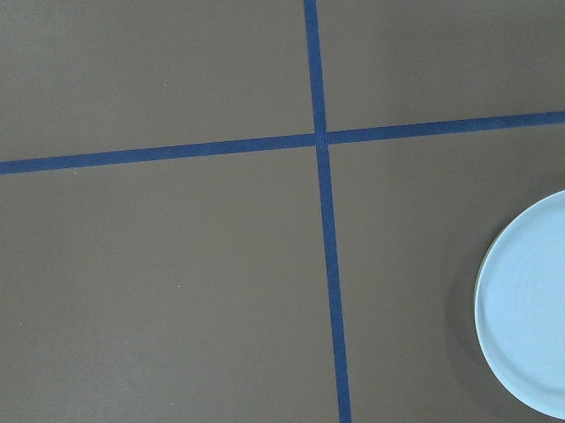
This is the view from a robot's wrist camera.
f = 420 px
| pixel (183, 20) distance from viewpoint (cm) | 32.5 |
| camera depth of pixel (142, 363) (cm) | 34.3 |
| depth to pixel (372, 364) (cm) | 34.2 |
